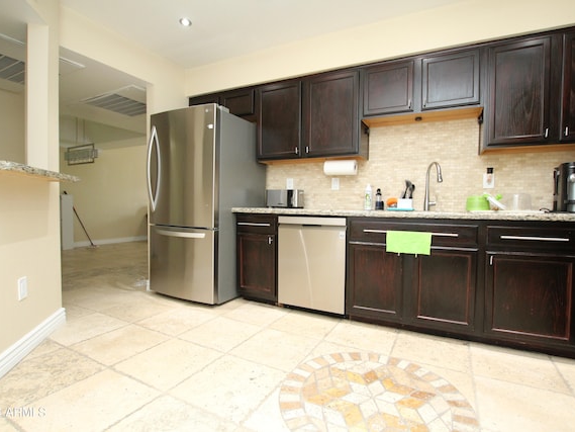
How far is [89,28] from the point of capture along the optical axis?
261 cm

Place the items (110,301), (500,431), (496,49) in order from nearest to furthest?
(500,431) → (496,49) → (110,301)

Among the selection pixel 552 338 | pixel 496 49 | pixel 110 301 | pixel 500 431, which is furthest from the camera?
pixel 110 301

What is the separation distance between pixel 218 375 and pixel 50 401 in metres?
0.79

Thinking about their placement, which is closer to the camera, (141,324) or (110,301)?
(141,324)

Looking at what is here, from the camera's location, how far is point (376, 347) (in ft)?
6.37

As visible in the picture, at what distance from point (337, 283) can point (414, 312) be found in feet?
2.05

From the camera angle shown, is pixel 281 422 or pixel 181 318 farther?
pixel 181 318

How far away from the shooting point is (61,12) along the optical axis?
2.42 m

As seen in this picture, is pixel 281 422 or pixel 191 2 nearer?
pixel 281 422

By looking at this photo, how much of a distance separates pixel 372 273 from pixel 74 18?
3.30m

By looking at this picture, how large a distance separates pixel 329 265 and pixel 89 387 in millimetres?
1719

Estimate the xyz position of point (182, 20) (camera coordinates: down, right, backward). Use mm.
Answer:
(-1737, -932, -2580)

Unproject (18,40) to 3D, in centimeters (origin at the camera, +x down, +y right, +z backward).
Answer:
(-150, -230, -253)

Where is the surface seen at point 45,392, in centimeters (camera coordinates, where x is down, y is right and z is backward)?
(89, -122, -149)

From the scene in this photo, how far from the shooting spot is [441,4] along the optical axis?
2.25m

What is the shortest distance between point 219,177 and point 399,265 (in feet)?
5.65

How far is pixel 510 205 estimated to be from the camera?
228cm

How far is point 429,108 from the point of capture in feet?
7.59

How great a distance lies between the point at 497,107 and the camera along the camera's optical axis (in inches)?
83.5

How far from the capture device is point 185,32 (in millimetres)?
2769

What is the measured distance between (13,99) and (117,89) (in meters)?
1.55

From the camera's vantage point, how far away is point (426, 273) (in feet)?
6.83
